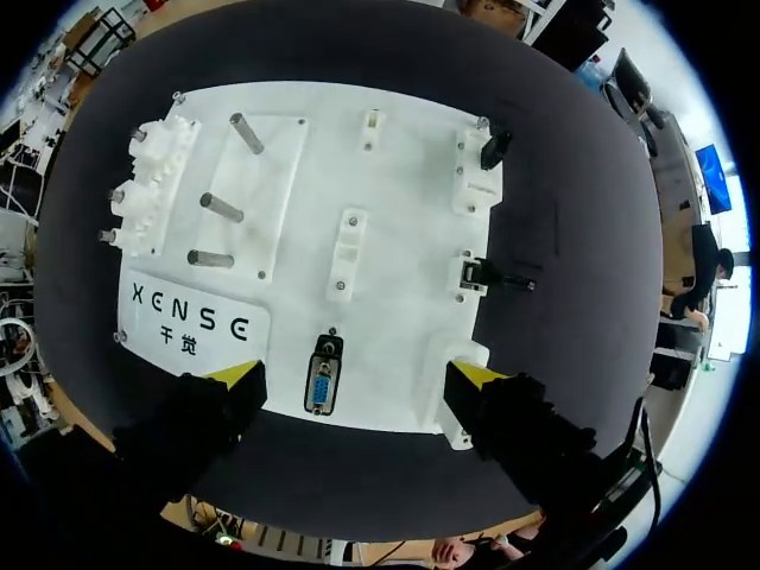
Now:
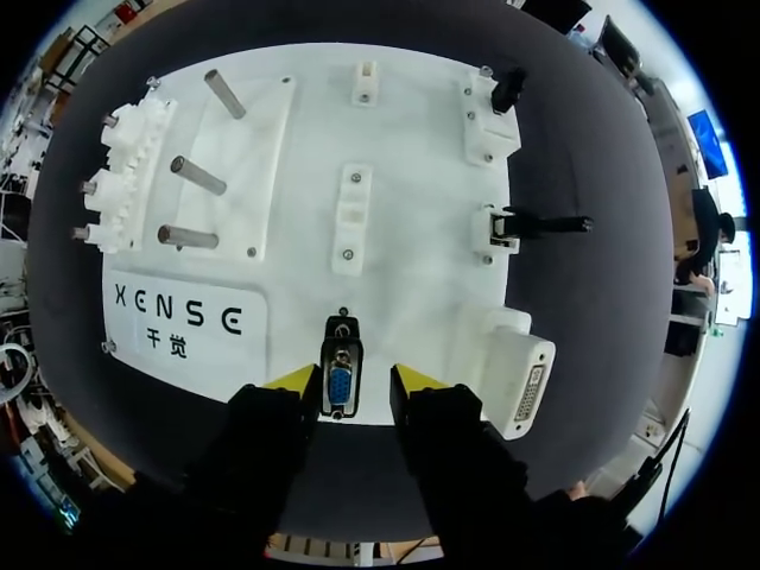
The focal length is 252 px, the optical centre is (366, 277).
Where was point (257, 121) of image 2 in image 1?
[273, 158]
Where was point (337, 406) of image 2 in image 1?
[318, 405]
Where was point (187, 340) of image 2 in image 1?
[197, 340]
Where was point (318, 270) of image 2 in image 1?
[315, 295]
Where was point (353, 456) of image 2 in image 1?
[330, 454]
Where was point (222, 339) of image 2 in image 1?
[229, 342]
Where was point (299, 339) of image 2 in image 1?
[295, 349]
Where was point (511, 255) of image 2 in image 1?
[481, 297]
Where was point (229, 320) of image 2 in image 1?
[237, 328]
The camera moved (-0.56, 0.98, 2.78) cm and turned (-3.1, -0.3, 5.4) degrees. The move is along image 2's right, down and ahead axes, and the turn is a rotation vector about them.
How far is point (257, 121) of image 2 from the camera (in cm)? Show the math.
Match in image 1: (273, 158)
Lens distortion: too large to triangulate
Depth by eye ≈ 11.8 cm
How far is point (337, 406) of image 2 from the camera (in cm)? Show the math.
Match in image 1: (318, 405)
Lens distortion: too large to triangulate
Depth by eye ≈ 9.3 cm
